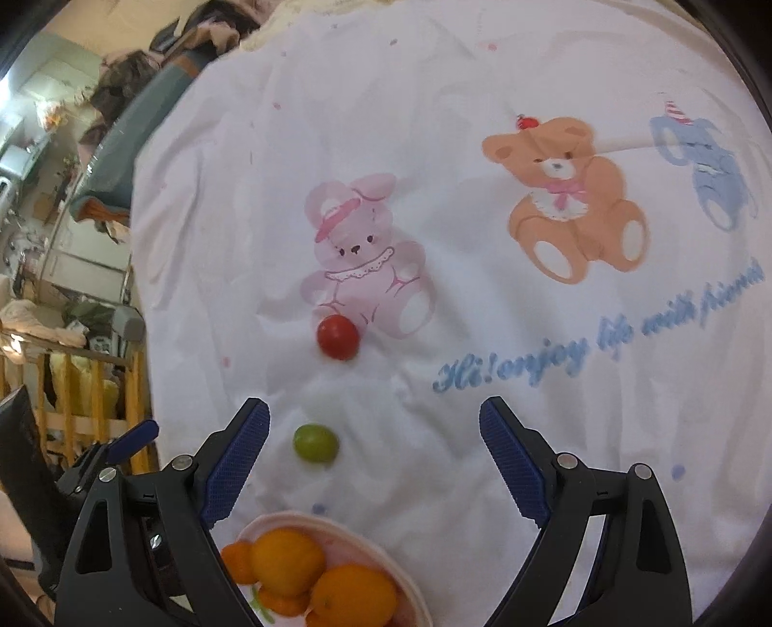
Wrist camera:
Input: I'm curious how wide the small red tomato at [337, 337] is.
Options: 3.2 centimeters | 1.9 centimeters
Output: 3.2 centimeters
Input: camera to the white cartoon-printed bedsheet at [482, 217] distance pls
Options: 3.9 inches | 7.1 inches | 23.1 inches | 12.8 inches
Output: 7.1 inches
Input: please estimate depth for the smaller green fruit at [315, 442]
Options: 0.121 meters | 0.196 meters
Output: 0.196 meters
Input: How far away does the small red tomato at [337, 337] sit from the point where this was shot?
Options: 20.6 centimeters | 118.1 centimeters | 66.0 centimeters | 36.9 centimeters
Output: 20.6 centimeters
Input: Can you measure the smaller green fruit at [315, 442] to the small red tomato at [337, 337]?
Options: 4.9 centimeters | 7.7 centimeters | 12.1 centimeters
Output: 7.7 centimeters
